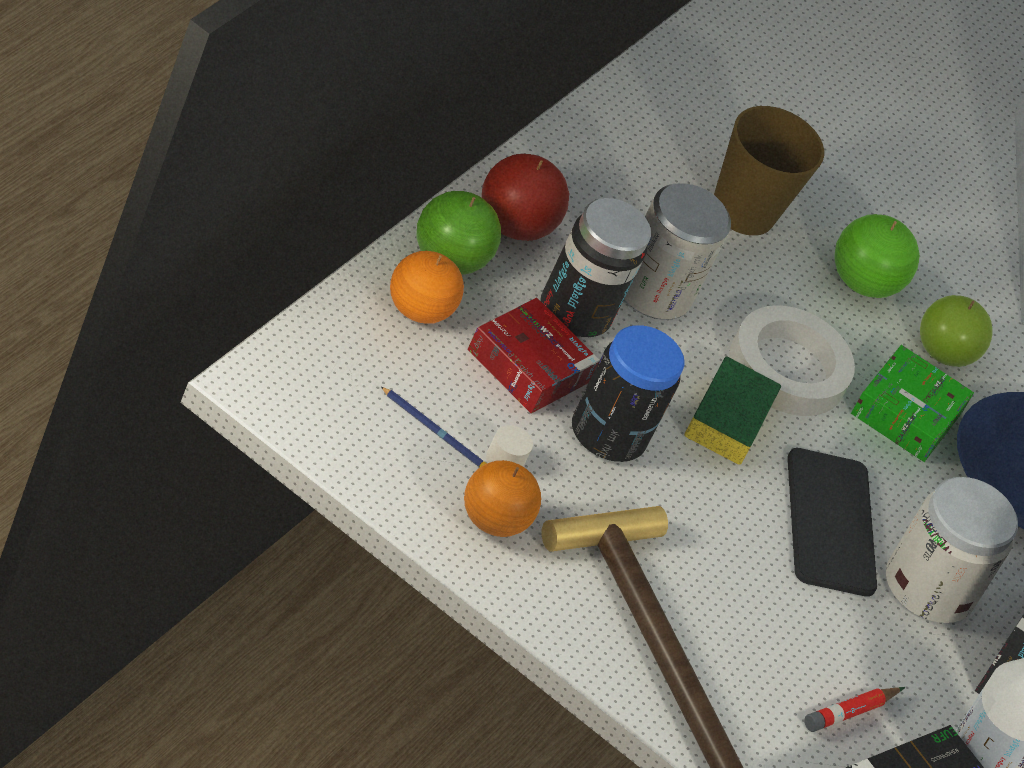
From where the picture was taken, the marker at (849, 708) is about 3.36 metres away.
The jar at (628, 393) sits 3.42 metres from the camera.
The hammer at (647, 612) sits 3.35 metres from the camera.
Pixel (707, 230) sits 3.56 metres from the camera.
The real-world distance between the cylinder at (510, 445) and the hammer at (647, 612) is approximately 0.19 metres.
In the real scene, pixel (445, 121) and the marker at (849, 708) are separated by 0.80 metres, point to point.
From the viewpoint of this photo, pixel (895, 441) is 3.61 metres away.
